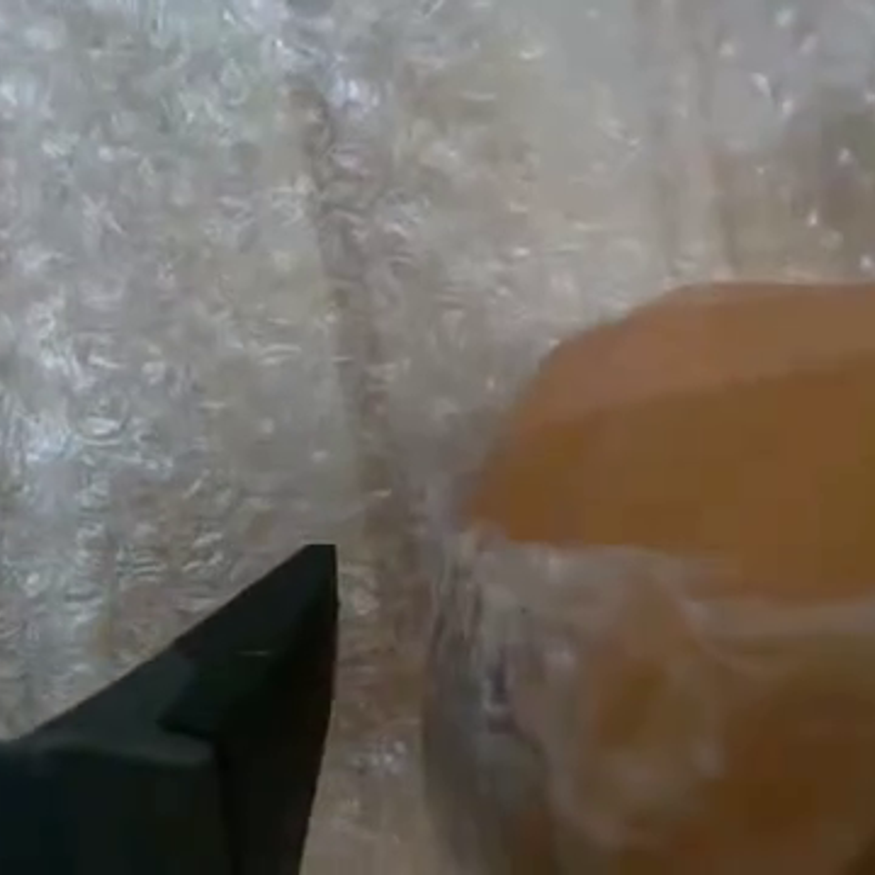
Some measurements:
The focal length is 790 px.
Is the gripper going to be short of the bubble wrap @ (105, 278) even after moving 0.5 inches in the direction it points? (Y/N)
Y.

To center the gripper on the bubble wrap @ (105, 278), go left or right?
left

What vertical offset, in the gripper frame, lies between the bubble wrap @ (105, 278) and the gripper's approach axis? (Unit: inches)
1.5 up

